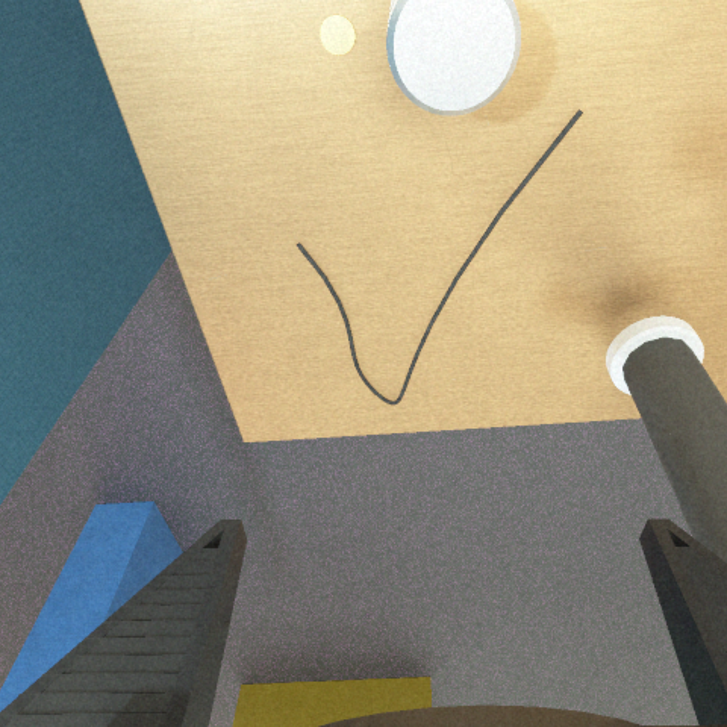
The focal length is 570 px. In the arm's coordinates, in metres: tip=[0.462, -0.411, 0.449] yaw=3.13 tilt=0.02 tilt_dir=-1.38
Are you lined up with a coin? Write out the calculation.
Coin: at (336, 35)
Where the gripper would land: (415, 91)
Offset right in the image ≈ -0.056 m
Offset up in the image ≈ 0.036 m
Image right, in the arm's axes = (cos(yaw), sin(yaw)) = (cos(3.13), sin(3.13)) = (-1.000, 0.012)
Image up, in the arm's axes = (-sin(yaw), cos(yaw)) = (-0.012, -1.000)
Move = offset right × image right + offset up × image up = -0.056 × (-1.000, 0.012) + 0.036 × (-0.012, -1.000) = (0.056, -0.037) m
Goal = tip + move = (0.462, -0.411) + (0.056, -0.037) = (0.518, -0.448) m
Length of the move = √(0.056² + (-0.037)²) = 0.067 m
Lined up (within 0.02 m)? 0.067 ≥ 0.02, so no
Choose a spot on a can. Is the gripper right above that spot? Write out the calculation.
Can: at (453, 52)
Where the gripper would land: (415, 91)
Offset right in the image ≈ 0.018 m
Offset up in the image ≈ 0.045 m
Image right, in the arm's axes = (cos(yaw), sin(yaw)) = (cos(3.13), sin(3.13)) = (-1.000, 0.012)
Image up, in the arm's axes = (-sin(yaw), cos(yaw)) = (-0.012, -1.000)
Move = offset right × image right + offset up × image up = 0.018 × (-1.000, 0.012) + 0.045 × (-0.012, -1.000) = (-0.019, -0.045) m
Goal = tip + move = (0.462, -0.411) + (-0.019, -0.045) = (0.443, -0.456) m
Length of the move = √((-0.019)² + (-0.045)²) = 0.049 m
Lined up (within 0.02 m)? 0.049 ≥ 0.02, so no
